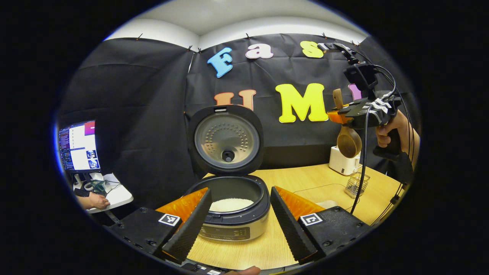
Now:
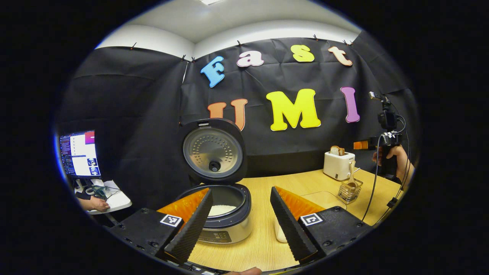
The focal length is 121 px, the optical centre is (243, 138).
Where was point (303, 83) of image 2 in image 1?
[312, 77]
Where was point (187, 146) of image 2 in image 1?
[199, 133]
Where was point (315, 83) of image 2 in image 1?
[324, 79]
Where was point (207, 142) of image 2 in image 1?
[222, 130]
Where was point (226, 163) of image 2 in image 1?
[241, 152]
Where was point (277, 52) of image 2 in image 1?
[286, 46]
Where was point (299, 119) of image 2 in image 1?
[307, 112]
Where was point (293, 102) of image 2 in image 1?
[302, 95]
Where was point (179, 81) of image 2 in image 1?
[184, 71]
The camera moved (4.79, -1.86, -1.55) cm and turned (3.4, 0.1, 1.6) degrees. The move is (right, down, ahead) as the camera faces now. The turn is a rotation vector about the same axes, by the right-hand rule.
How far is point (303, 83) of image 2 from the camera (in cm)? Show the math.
Same point in image 1: (312, 77)
Lens distortion: too large to triangulate
Depth ≈ 66.4 cm
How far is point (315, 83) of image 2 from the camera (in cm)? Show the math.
Same point in image 1: (324, 79)
Lens distortion: too large to triangulate
Depth ≈ 63.3 cm
